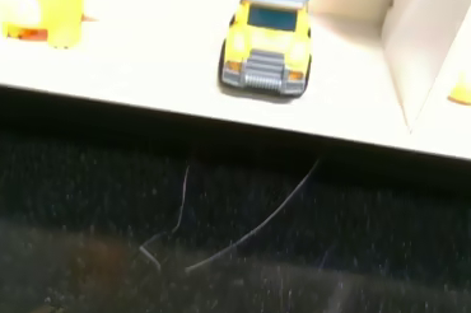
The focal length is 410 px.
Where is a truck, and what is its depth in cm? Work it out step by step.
Position in the image: (265, 64)
Edge pixels: (224, 39), (309, 39)
Size in the image = 309 - 224 = 85 px
Actual size ≈ 5.4 cm
Depth = focal length * actual size / size in the image = 410 * 5.4 / 85 = 26.0 cm
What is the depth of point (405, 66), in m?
0.305
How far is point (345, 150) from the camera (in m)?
0.411
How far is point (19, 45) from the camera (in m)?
0.302
